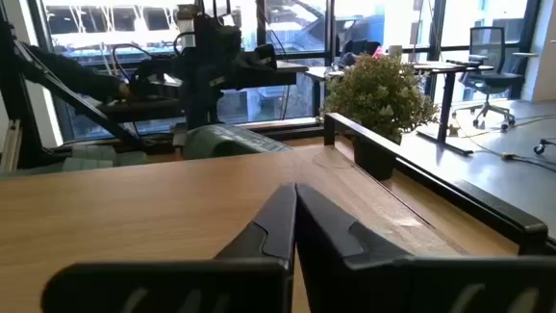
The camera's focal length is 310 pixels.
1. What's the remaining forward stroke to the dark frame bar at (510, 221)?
0.246 m forward.
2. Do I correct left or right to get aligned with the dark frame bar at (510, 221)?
Right, as far as I can tell.
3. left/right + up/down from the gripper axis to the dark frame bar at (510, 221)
Move 0.307 m right and 0.184 m down.
